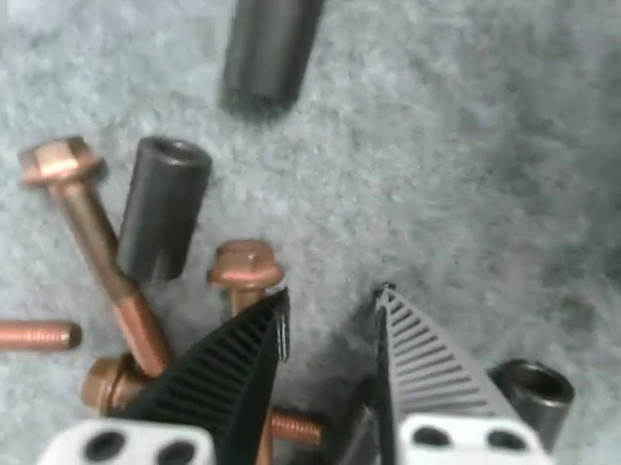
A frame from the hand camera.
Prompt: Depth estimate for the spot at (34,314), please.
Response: approximately 142 mm

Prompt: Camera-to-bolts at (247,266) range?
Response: approximately 116 mm

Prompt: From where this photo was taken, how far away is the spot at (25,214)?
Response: approximately 130 mm

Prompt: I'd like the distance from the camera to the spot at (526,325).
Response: approximately 119 mm

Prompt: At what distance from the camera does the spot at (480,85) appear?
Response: approximately 100 mm

